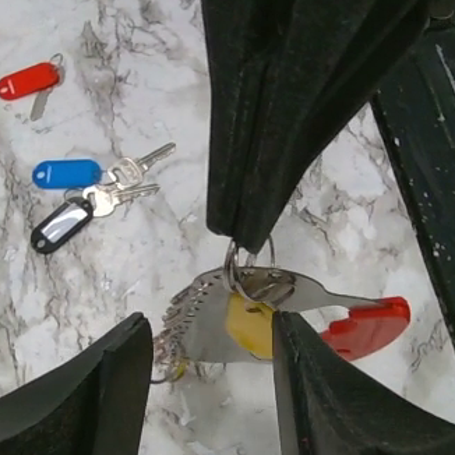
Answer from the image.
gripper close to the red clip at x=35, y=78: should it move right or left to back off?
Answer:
right
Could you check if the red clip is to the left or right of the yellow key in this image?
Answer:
left
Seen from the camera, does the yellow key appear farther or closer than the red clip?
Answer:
closer
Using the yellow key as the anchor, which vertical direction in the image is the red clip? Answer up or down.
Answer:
up
